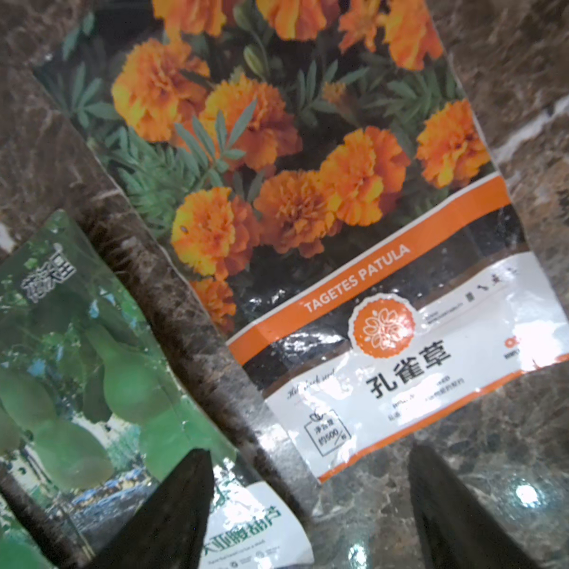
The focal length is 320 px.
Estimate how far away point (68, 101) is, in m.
0.109
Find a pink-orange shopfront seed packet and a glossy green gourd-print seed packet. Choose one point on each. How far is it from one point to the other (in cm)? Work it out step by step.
Pink-orange shopfront seed packet: at (278, 125), depth ≈ 10.8 cm
Glossy green gourd-print seed packet: at (43, 358), depth ≈ 13.6 cm
Difference in the image plane ≈ 13.0 cm
Depth difference = 13.6 − 10.8 = 2.8 cm
Total distance = √(difference in the image plane² + depth difference²) = √(13.0² + 2.8²) = 13.3 cm
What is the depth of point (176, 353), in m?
0.134
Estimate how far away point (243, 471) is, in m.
0.141
